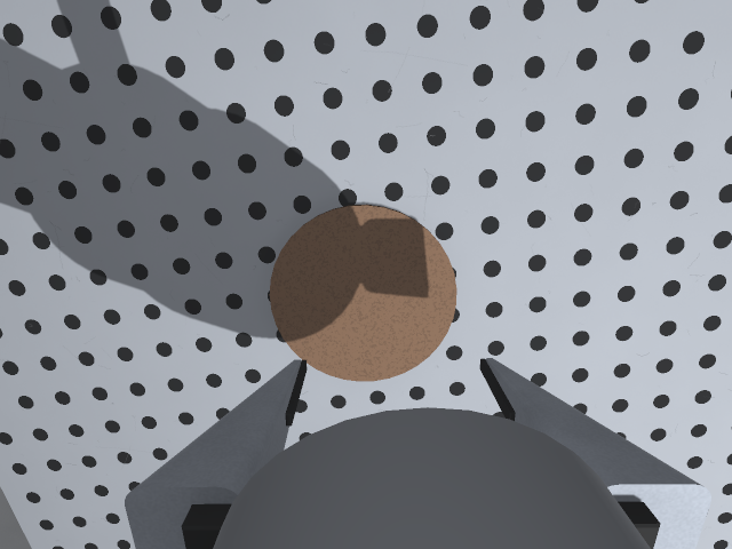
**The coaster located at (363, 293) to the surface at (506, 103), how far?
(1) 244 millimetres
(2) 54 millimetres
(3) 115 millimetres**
3

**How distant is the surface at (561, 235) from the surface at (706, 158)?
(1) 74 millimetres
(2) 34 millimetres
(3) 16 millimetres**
1

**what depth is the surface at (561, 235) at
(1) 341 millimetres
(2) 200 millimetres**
2

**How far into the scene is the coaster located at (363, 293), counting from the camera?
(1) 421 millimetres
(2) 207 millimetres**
2

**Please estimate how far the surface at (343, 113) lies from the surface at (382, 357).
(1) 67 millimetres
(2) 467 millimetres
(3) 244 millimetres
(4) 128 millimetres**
4

